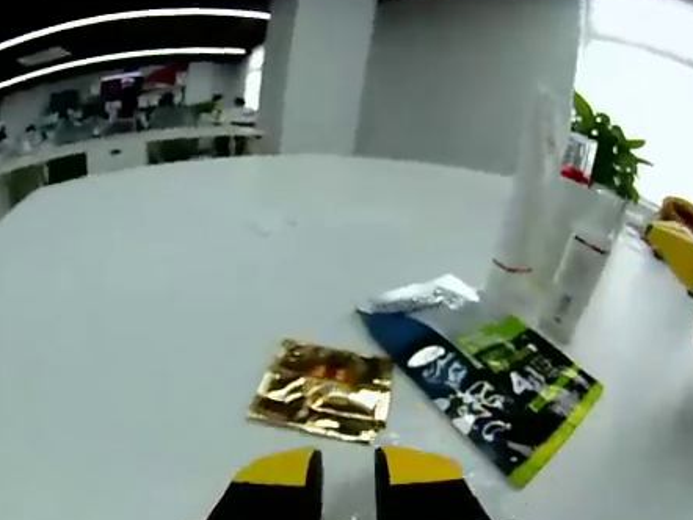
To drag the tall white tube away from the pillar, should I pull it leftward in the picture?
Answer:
No
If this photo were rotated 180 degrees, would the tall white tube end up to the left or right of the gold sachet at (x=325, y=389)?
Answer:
Left
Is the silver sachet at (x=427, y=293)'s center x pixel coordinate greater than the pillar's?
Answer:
Yes
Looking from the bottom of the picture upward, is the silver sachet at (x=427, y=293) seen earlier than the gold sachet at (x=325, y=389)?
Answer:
No
